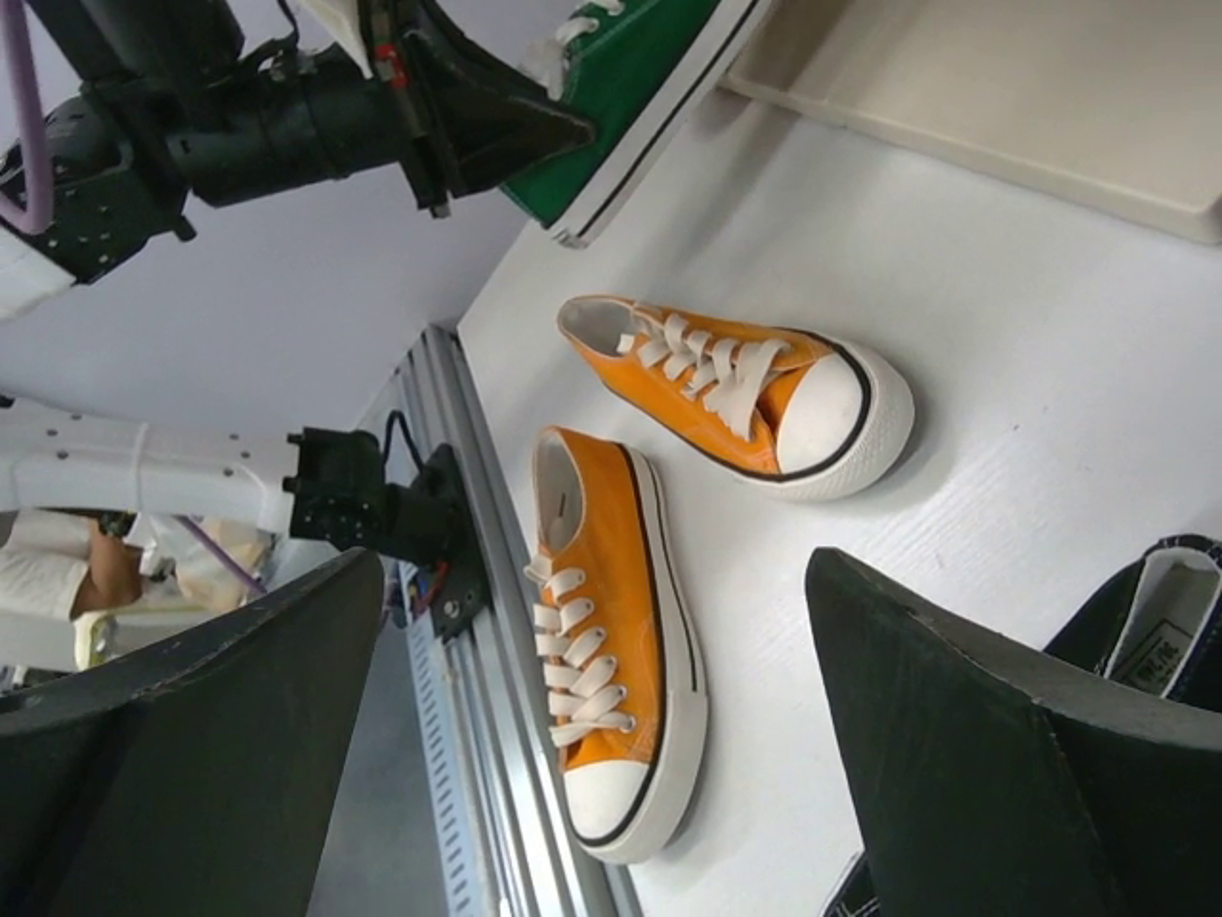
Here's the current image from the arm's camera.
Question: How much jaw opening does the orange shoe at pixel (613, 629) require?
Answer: 3.4 in.

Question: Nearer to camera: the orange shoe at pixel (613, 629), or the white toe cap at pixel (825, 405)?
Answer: The white toe cap.

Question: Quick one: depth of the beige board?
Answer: 12.6 in.

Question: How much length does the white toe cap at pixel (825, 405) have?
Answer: 2.3 in.

